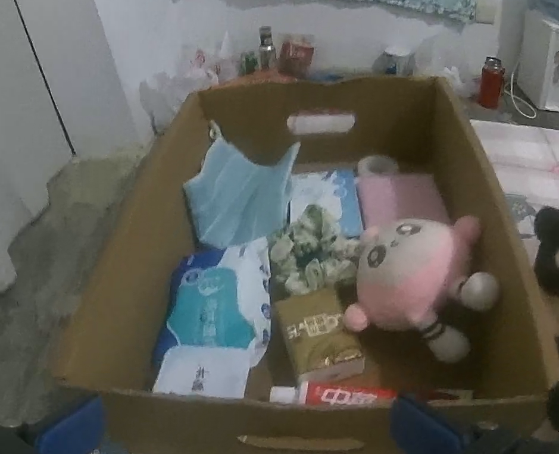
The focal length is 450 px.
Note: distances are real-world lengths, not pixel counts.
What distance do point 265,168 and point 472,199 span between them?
0.250 meters

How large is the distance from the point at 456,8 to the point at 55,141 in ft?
5.203

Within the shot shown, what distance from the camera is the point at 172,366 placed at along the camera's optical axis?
0.968 feet

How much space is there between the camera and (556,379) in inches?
7.76

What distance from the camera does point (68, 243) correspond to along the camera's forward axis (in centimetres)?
113.1

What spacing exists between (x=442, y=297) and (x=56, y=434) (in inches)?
11.38

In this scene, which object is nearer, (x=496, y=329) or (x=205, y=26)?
(x=496, y=329)

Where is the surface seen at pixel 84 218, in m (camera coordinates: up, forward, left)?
(0.036, 1.207, 0.564)

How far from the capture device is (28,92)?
1187mm

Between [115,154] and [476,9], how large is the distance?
4.958ft

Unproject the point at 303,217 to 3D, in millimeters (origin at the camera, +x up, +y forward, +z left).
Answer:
(9, 424, -23)

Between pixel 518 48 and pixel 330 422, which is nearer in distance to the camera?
pixel 330 422

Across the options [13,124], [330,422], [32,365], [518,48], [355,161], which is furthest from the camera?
[518,48]

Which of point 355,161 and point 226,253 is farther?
point 355,161

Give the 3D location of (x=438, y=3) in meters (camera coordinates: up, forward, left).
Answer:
(0.912, 1.547, -0.640)

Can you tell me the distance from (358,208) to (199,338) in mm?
218

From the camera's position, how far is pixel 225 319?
32.5cm

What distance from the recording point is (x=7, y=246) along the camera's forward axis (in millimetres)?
1108

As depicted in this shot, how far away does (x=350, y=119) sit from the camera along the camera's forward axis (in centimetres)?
50.5

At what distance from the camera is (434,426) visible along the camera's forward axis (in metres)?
0.094

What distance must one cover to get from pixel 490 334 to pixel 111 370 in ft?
0.903

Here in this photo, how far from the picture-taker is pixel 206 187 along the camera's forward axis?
45.8cm

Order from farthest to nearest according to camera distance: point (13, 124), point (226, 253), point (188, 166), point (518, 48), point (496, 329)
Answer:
point (518, 48) > point (13, 124) > point (188, 166) > point (226, 253) > point (496, 329)
